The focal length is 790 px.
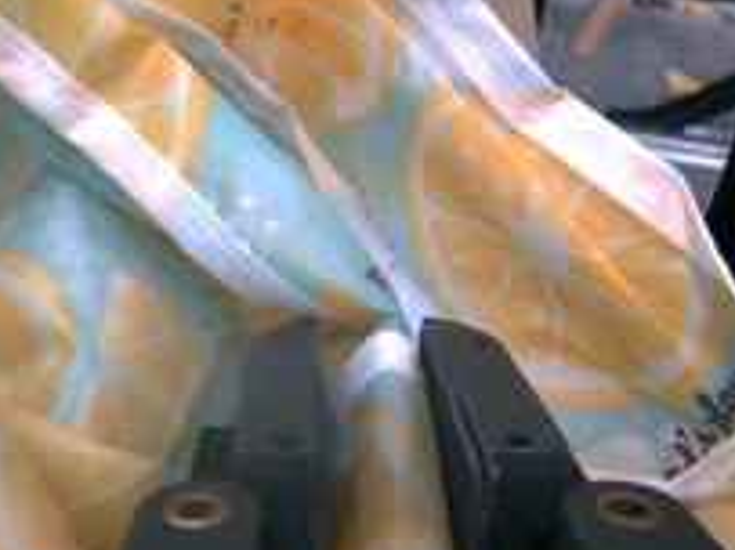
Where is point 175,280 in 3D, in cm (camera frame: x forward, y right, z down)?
(12.1, -3.0, 0.1)

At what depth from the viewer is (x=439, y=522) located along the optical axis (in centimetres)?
8.3

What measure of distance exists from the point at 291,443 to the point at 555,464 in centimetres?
2.6

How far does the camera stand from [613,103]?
1435 millimetres

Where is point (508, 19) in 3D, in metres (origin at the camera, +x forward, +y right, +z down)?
(0.258, 0.043, -0.079)

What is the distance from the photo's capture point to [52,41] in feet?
0.45

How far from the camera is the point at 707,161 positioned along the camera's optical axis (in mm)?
1400

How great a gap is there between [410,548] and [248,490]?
1.8cm

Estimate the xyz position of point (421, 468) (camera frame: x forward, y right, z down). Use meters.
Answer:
(0.087, 0.006, 0.022)

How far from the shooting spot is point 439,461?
8.9 centimetres

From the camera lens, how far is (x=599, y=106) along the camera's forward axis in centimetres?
142.1

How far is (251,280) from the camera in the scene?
0.11 meters

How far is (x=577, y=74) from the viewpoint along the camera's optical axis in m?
1.46

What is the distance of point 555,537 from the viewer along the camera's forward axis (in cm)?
7.4
